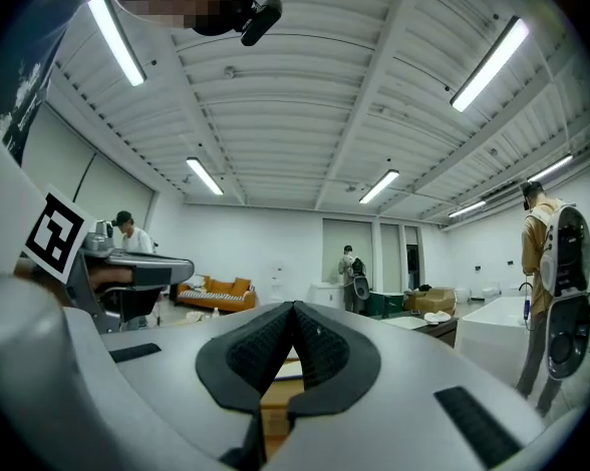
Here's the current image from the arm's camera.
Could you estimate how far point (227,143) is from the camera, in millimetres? 1933 mm.
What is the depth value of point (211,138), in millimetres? 1735 mm.
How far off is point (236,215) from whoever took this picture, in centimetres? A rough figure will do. 377 cm.
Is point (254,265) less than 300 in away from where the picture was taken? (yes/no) Yes.
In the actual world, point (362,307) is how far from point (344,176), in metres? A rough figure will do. 3.05 m.
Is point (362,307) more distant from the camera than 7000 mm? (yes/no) No.
